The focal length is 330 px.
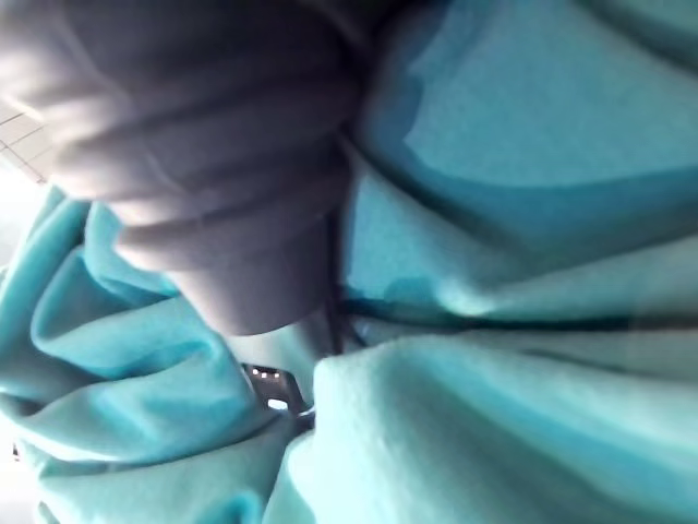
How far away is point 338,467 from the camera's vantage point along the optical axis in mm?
62

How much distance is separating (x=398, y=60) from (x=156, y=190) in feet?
0.175

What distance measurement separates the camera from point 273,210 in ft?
0.198

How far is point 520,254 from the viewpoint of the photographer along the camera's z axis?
6.3 centimetres

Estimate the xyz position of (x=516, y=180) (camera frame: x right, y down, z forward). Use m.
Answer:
(0.033, -0.017, 0.061)

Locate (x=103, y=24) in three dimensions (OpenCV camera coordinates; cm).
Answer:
(-3.5, -3.7, 4.9)

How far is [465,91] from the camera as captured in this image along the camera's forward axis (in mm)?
63

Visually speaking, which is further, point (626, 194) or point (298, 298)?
point (298, 298)

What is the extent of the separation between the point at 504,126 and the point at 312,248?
0.043 metres

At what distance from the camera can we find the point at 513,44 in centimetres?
6.2

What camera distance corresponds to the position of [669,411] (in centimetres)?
3.0

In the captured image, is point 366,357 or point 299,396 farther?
point 299,396

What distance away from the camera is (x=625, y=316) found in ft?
0.162

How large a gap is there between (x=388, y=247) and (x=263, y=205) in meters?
0.027

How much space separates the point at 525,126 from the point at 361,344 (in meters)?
0.056

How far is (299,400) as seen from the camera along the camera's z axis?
86 millimetres

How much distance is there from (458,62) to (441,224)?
0.031 m

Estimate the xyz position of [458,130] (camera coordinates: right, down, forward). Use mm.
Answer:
(23, -28, 63)

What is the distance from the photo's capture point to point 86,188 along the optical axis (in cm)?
6.1

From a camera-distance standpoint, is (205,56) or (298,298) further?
(298,298)
